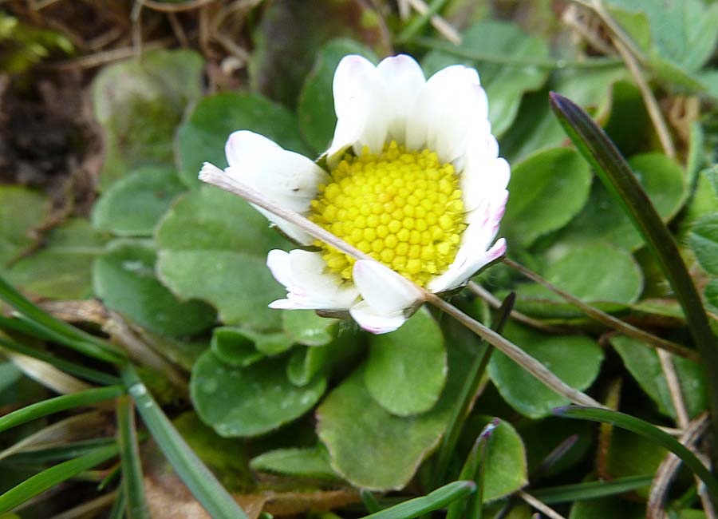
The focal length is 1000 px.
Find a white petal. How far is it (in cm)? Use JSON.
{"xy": [275, 176], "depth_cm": 5.3}
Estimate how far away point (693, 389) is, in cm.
5.5
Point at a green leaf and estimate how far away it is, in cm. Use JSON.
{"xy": [220, 256], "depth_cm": 6.5}
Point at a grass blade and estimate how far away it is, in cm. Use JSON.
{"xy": [469, 394], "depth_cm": 5.3}
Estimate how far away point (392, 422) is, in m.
0.06
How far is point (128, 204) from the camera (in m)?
0.07
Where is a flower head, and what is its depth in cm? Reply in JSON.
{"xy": [384, 192], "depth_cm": 5.3}
